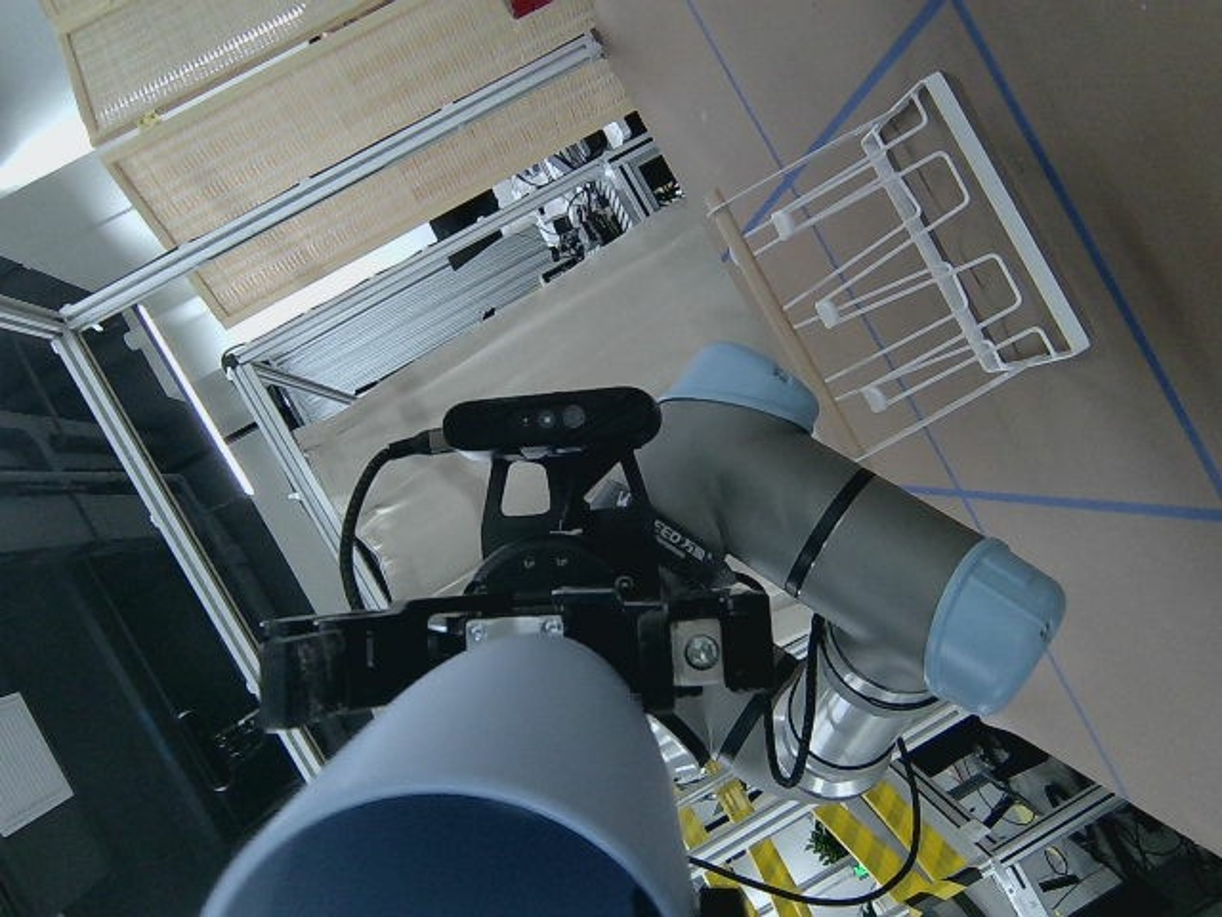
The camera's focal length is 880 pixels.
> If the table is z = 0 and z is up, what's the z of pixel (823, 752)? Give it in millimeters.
319
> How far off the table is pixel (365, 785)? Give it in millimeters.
417
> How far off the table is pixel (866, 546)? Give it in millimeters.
260
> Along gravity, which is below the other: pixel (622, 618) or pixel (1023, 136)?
pixel (1023, 136)
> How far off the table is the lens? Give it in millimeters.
369
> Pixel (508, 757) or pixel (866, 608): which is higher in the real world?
pixel (508, 757)
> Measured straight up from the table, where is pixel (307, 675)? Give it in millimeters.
463
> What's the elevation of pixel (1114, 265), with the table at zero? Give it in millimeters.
0
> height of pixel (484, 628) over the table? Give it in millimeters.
417
